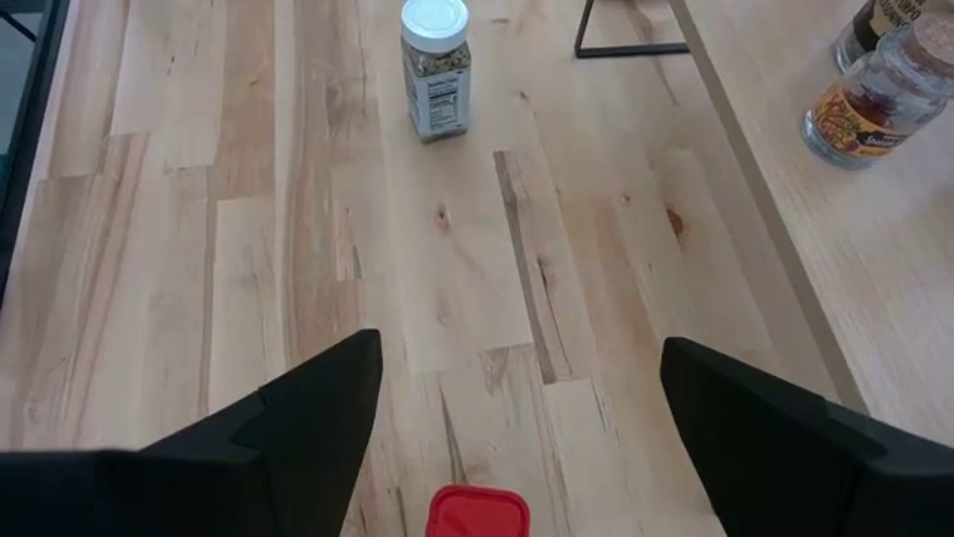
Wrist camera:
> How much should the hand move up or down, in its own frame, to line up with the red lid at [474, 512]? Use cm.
down 12.8 centimeters
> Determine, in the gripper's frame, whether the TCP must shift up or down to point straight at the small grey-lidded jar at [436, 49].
up
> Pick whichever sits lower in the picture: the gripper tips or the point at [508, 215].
the gripper tips
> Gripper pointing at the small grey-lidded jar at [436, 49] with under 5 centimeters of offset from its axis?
no
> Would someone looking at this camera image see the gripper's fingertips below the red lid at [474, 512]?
no
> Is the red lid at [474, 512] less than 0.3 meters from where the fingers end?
yes
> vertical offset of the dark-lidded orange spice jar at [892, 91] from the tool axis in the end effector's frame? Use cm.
up 5.6 centimeters
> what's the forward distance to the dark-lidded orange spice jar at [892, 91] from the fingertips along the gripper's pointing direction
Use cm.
~12.1 centimeters
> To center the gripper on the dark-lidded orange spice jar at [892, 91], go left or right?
right
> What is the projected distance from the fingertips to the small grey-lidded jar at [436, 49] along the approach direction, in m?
~0.255 meters
